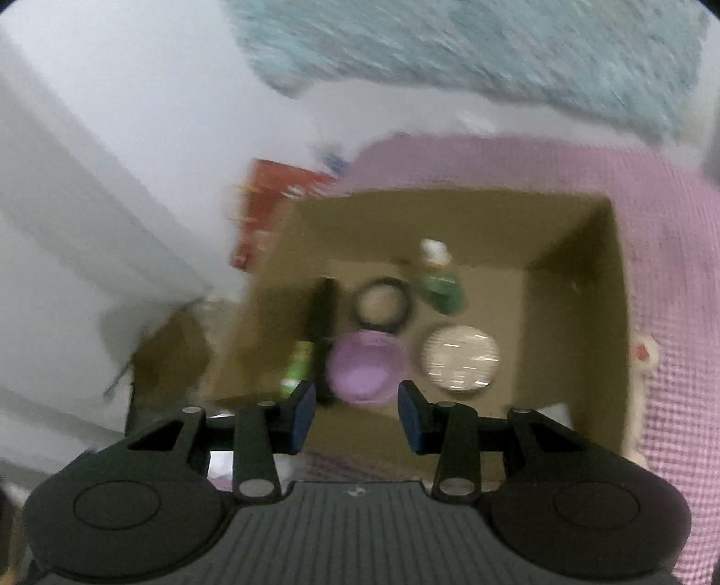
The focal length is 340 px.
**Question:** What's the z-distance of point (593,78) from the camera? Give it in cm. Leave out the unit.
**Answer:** 56.2

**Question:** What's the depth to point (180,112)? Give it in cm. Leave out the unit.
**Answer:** 70.0

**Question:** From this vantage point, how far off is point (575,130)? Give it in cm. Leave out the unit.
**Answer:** 73.3

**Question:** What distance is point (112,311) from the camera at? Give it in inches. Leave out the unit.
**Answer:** 37.1

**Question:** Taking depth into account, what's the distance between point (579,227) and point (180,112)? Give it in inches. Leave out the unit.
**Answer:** 34.9

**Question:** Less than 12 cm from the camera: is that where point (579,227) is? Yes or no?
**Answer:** No

